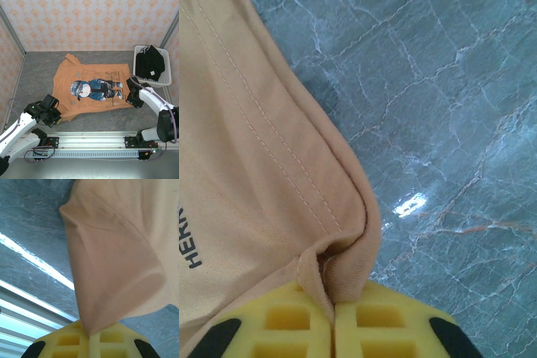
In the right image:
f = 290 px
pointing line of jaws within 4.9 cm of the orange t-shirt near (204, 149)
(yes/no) No.
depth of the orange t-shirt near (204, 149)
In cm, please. About 12.3 cm.
